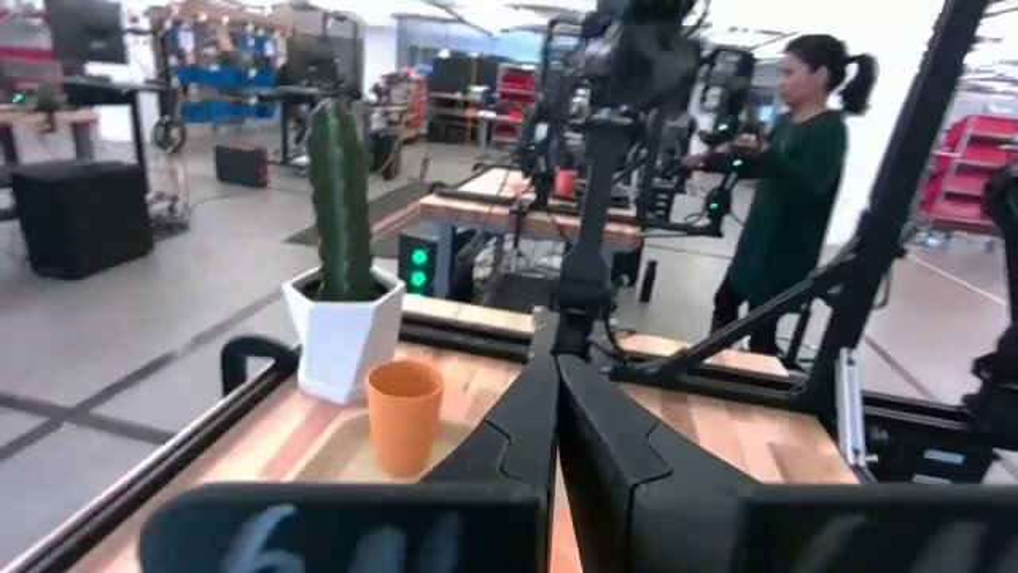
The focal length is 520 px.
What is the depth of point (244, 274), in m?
3.223
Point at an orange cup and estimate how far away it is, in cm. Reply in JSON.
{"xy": [404, 381], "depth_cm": 54.3}
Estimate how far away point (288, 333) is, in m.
2.614
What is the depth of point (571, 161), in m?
1.911
